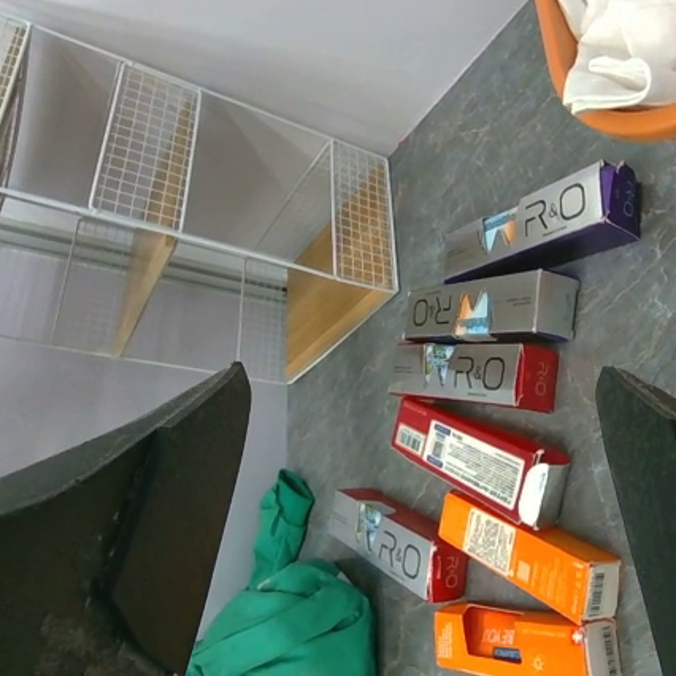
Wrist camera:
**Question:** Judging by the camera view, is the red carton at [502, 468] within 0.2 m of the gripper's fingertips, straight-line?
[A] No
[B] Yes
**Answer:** [A]

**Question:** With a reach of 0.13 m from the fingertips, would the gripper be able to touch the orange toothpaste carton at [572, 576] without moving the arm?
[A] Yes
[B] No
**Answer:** [B]

